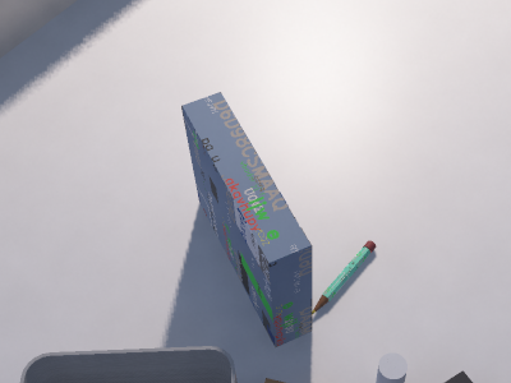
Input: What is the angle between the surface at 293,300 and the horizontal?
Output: 90°
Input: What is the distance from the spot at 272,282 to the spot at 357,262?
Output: 15.7 centimeters
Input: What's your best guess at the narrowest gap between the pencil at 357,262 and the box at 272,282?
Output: 0.5 centimeters
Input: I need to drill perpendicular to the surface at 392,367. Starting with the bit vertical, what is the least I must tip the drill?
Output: 0°
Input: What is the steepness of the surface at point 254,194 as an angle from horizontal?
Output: 0°
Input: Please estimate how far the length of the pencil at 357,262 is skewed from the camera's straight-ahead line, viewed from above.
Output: 44°
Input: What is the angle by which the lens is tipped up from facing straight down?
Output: 37°
